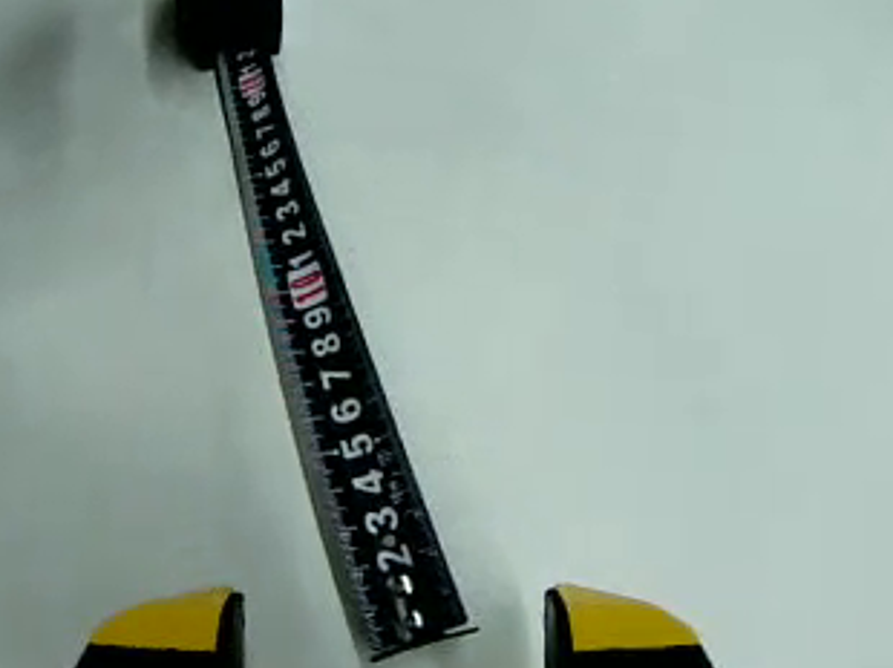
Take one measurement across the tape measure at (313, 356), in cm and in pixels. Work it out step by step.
Real size ≈ 2.5 cm
Endpoints: (280, 368), (364, 338)
Size in the image = sqrt((364 - 280)^2 + (368 - 338)^2) = 89 px
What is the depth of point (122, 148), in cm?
21.8
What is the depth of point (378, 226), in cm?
20.0
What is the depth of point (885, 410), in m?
0.170
